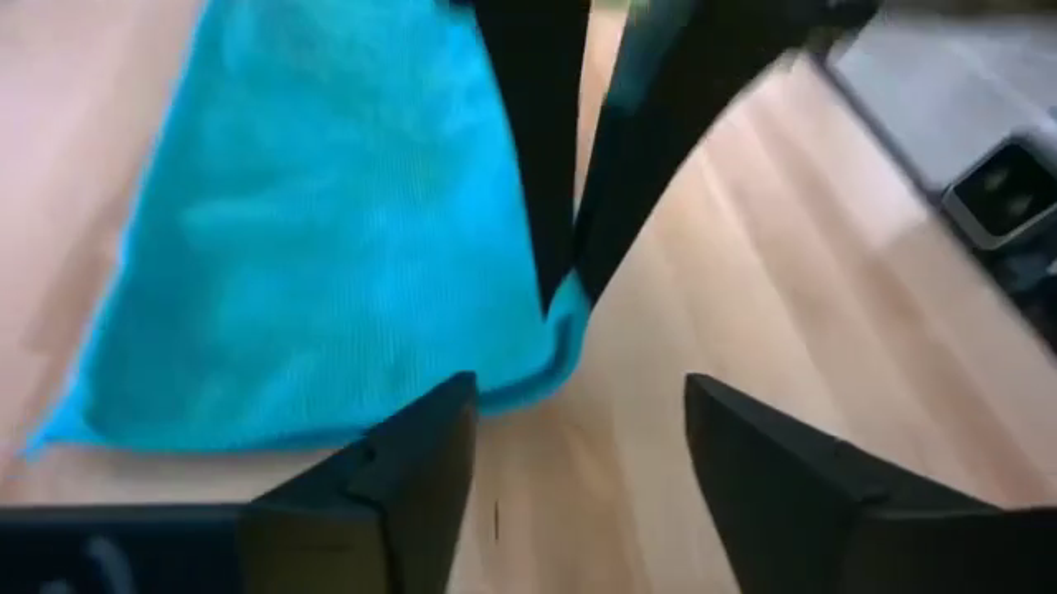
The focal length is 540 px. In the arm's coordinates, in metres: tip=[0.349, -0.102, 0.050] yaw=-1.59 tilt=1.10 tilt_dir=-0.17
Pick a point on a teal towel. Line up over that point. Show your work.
Teal towel: pixel (324, 282)
Spot straight below the gripper: (521, 488)
Error right in the image ≈ -0.064 m
Error up in the image ≈ 0.056 m
Image right, in the arm's axes = (cos(yaw), sin(yaw)) = (cos(-1.59), sin(-1.59)) = (-0.019, -1.000)
Image up, in the arm's axes = (-sin(yaw), cos(yaw)) = (1.000, -0.019)
Move = error right · image right + error up · image up = -0.064 · (-0.019, -1.000) + 0.056 · (1.000, -0.019) = (0.057, 0.063) m
Target = tip + move = (0.349, -0.102) + (0.057, 0.063) = (0.406, -0.039) m
Length of the move = √(0.057² + 0.063²) = 0.085 m
Lined up before the move (within 0.02 m)? 0.085 ≥ 0.02, so no
